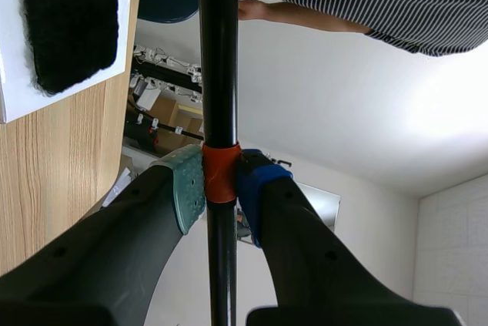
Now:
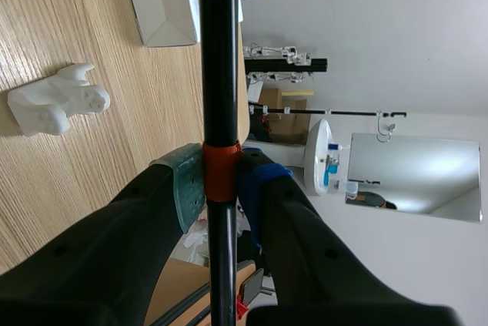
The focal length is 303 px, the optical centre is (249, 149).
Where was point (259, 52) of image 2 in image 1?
[164, 60]
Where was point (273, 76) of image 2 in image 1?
[173, 88]
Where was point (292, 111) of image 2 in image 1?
[183, 132]
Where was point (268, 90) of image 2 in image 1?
[164, 99]
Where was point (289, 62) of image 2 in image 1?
[194, 80]
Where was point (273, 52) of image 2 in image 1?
[178, 65]
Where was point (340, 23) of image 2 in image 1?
[253, 60]
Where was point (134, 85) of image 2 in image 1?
out of view
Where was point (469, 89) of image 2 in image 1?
[344, 151]
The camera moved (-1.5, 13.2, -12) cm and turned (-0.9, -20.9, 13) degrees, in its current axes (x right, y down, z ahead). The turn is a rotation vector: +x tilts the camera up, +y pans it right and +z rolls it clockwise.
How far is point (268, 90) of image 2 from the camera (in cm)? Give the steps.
Same point in image 1: (164, 99)
Lens distortion: small
With the camera's turn undone = (164, 99) rotated by (0.9, 20.9, -13) degrees = (267, 104)
Disparity in y = 104 - 90 = 14 px
Pixels from centre = 104 - 149 = -45 px
Depth = (focal length * move down - pixels from centre * move ahead) / disparity = (303 * 13.2 - (-45) * (-12)) / 14 = (3999.6 - 540) / 14 = 3459.6 / 14 = 247.1 cm
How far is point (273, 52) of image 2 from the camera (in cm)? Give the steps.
Same point in image 1: (178, 65)
Lens distortion: small
With the camera's turn undone = (178, 65) rotated by (0.9, 20.9, -13) degrees = (272, 68)
Disparity in y = 68 - 52 = 16 px
Pixels from centre = 68 - 149 = -81 px
Depth = (focal length * move down - pixels from centre * move ahead) / disparity = (303 * 13.2 - (-81) * (-12)) / 16 = (3999.6 - 972) / 16 = 3027.6 / 16 = 189.2 cm
